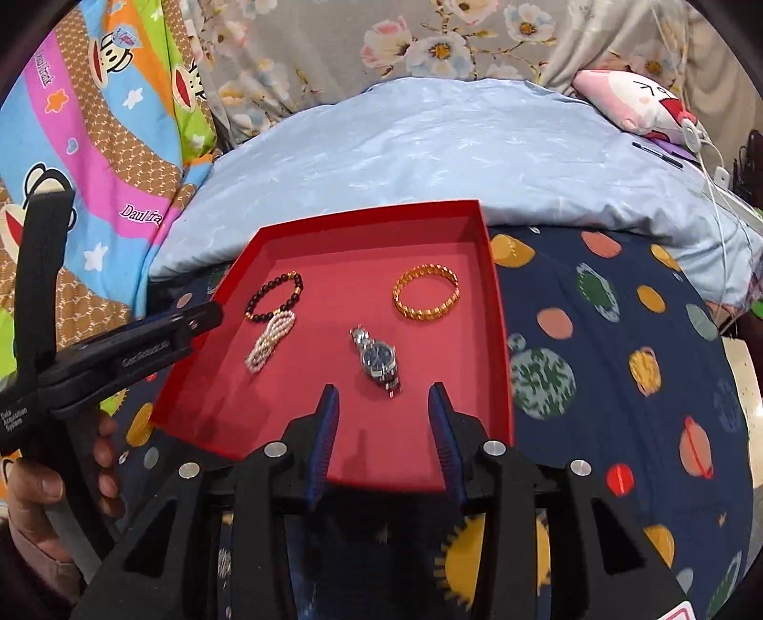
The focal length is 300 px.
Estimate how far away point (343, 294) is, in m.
0.270
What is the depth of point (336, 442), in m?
0.182
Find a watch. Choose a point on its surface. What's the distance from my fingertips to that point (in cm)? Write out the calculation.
Where the fingertips would meet: pixel (385, 402), depth ≈ 12.9 cm
Watch: pixel (377, 356), depth ≈ 19.6 cm
Forward = object depth − fingertip depth = 19.6 − 12.9 = 6.7 cm
Right of the fingertips ≈ -0.5 cm
Down from the fingertips ≈ -1.3 cm
Straight-line distance = √(forward² + right² + down²) = √(6.7² + (-0.5)² + (-1.3)²) = 6.8 cm
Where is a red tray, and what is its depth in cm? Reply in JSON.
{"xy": [351, 257], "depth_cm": 30.4}
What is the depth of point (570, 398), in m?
0.162
